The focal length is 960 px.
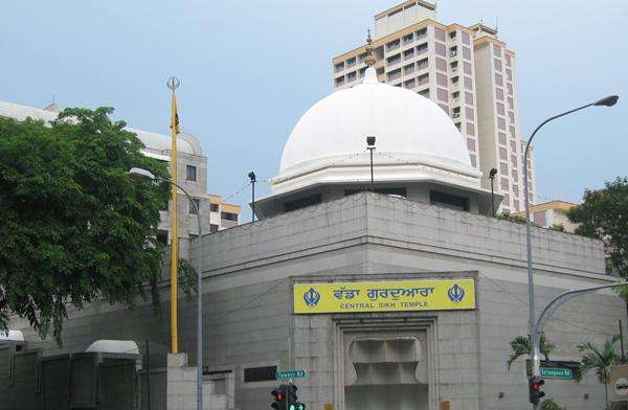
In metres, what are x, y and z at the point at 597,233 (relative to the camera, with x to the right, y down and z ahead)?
(18.60, 1.89, 63.34)

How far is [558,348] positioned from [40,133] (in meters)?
26.2

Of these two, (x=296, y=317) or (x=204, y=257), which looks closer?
(x=296, y=317)

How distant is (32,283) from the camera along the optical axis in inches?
1532

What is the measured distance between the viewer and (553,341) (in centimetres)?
4691

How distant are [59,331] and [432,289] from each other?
16.0 m

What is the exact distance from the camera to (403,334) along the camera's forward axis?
125 ft

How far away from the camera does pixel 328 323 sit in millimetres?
37688

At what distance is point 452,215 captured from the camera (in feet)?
147

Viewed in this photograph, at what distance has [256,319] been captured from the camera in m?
44.7

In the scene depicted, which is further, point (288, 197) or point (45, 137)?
point (288, 197)

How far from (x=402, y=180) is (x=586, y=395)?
46.0ft

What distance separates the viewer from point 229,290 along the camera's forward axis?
47.1m

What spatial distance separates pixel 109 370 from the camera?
45.1 m

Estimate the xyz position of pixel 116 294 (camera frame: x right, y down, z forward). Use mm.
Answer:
(-8830, 4005, 43156)

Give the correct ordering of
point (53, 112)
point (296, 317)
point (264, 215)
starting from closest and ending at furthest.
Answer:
point (296, 317) < point (264, 215) < point (53, 112)

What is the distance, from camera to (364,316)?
1494 inches

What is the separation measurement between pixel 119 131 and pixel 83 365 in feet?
38.0

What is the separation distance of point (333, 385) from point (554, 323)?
49.5 ft

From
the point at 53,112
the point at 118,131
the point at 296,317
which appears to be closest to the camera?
the point at 296,317

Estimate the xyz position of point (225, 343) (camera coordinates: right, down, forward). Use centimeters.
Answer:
(-427, 669, 4650)

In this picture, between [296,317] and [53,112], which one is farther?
[53,112]

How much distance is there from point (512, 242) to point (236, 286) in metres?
13.6
